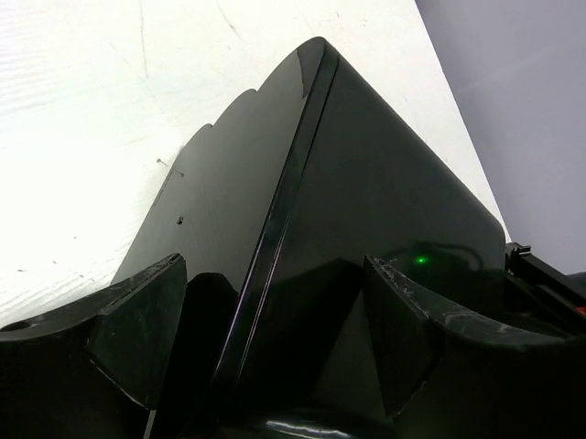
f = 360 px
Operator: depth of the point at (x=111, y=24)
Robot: 28.9 cm
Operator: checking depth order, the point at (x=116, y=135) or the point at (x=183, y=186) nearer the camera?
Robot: The point at (x=183, y=186)
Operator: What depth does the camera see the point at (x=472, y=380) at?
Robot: 6.0 cm
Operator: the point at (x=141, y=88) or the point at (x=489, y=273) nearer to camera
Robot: The point at (x=489, y=273)
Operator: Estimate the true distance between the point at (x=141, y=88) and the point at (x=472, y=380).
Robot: 31.3 cm
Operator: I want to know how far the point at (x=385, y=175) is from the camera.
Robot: 16.8 cm
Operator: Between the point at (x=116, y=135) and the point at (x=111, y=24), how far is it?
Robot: 9.5 cm
